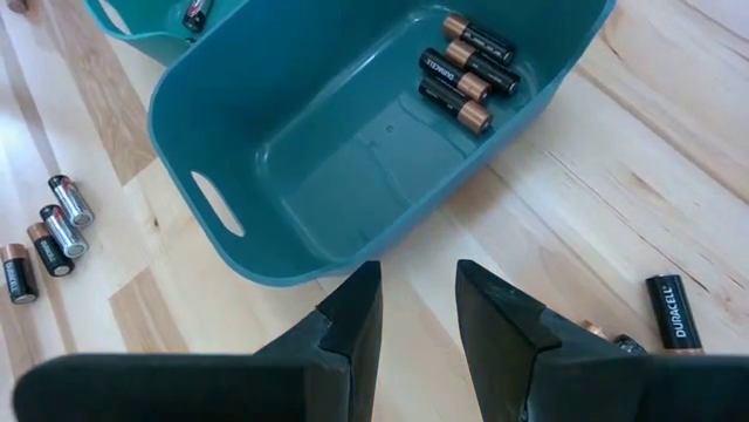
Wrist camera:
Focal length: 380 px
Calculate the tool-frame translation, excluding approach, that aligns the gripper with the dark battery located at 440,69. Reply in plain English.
The sideways and vertical offset from the gripper's axis to the dark battery located at 440,69 is 0.026 m to the right and 0.058 m up.
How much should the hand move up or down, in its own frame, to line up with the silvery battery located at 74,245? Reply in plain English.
In the tool frame, the vertical correction needed to align with the silvery battery located at 74,245 is 0.062 m down.
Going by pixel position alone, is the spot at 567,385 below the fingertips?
Yes.
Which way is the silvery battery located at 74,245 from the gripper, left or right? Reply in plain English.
To grasp the silvery battery located at 74,245, the jaws have to slide left.
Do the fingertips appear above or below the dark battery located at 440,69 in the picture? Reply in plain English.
In the picture, the fingertips are below the dark battery located at 440,69.
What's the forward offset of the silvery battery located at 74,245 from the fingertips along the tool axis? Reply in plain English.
The axial distance from the jaws to the silvery battery located at 74,245 is 0.154 m.
